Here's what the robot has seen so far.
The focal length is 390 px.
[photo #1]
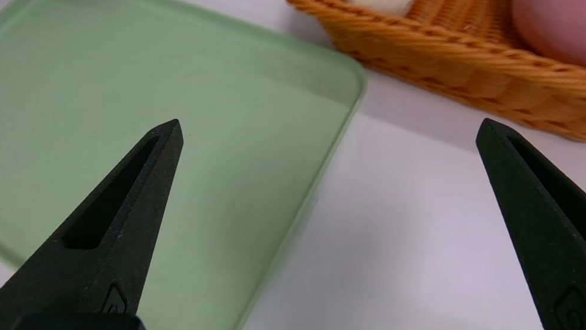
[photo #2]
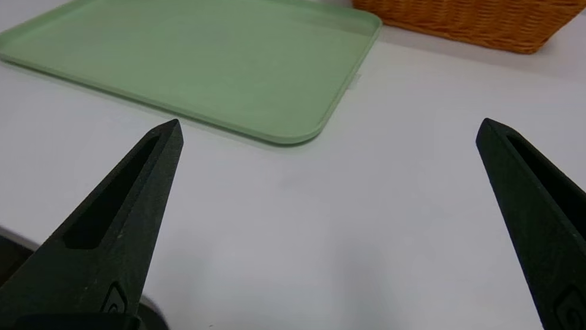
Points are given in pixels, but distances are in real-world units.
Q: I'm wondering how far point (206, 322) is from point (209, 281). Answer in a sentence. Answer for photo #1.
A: In the real scene, point (209, 281) and point (206, 322) are separated by 2.5 centimetres, point to point.
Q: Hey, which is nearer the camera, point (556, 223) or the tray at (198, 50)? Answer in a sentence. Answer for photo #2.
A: Between point (556, 223) and the tray at (198, 50), the one that comes first in depth is point (556, 223).
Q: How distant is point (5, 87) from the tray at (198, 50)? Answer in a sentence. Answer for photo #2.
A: Between the tray at (198, 50) and point (5, 87), the distance is 18.6 centimetres.
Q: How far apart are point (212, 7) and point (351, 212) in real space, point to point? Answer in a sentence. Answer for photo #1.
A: The actual distance between point (212, 7) and point (351, 212) is close to 25.3 centimetres.
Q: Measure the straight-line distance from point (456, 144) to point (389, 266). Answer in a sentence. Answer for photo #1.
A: From point (456, 144) to point (389, 266) it is 11.1 centimetres.
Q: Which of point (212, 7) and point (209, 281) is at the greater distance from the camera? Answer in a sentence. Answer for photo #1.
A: Of the pair point (212, 7) and point (209, 281), the one farther out is point (212, 7).
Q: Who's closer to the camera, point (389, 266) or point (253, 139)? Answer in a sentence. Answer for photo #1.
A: Looking at point (389, 266) and point (253, 139), the camera sits closer to point (389, 266).
